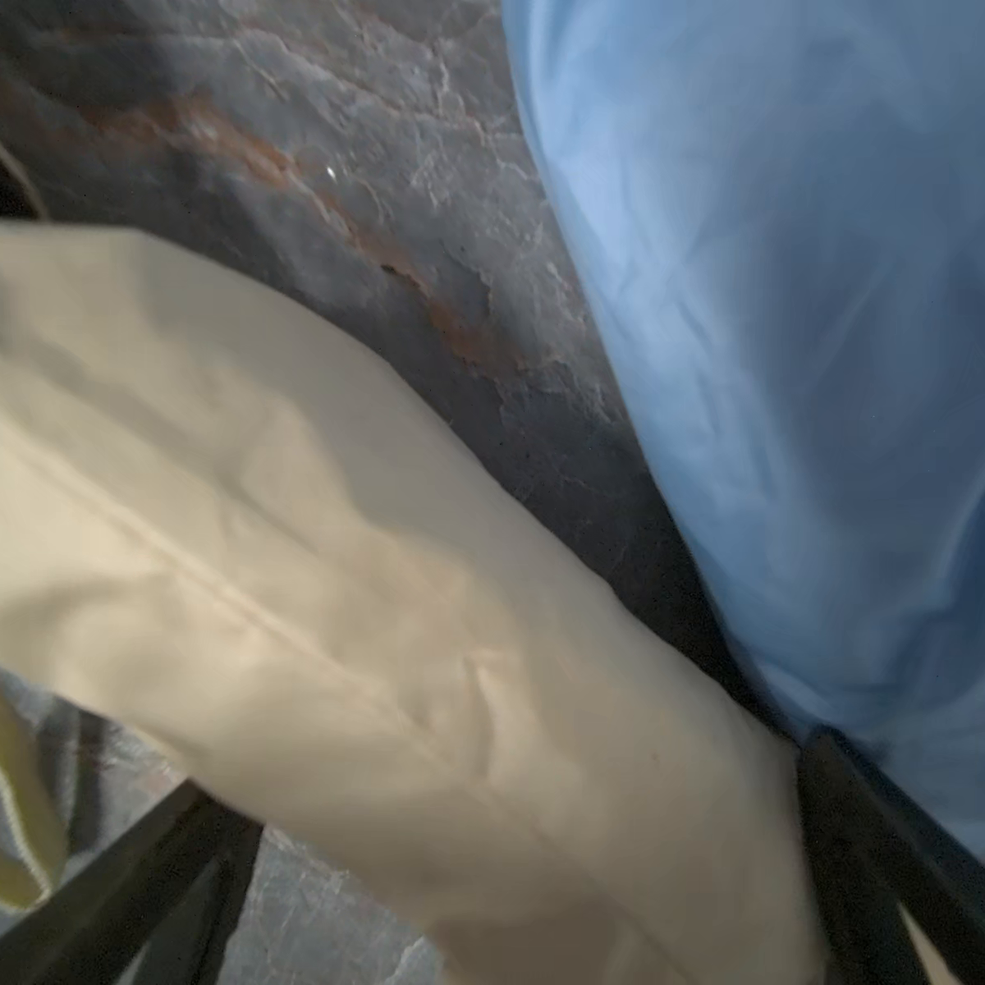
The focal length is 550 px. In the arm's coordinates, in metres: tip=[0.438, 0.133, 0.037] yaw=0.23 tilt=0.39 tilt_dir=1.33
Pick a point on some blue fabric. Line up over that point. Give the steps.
Blue fabric: at (788, 354)
Where the gripper would land: (497, 711)
Offset right in the picture ≈ 0.033 m
Offset up in the picture ≈ 0.068 m
Picture right, in the arm's axes = (cos(yaw), sin(yaw)) = (cos(0.23), sin(0.23)) = (0.974, 0.228)
Picture up, in the arm's axes = (-sin(yaw), cos(yaw)) = (-0.228, 0.974)
Move = offset right × picture right + offset up × picture up = 0.033 × (0.974, 0.228) + 0.068 × (-0.228, 0.974) = (0.017, 0.074) m
Target = tip + move = (0.438, 0.133) + (0.017, 0.074) = (0.455, 0.207) m
Length of the move = √(0.017² + 0.074²) = 0.076 m
Lined up before the move (within 0.02 m)? 0.076 ≥ 0.02, so no
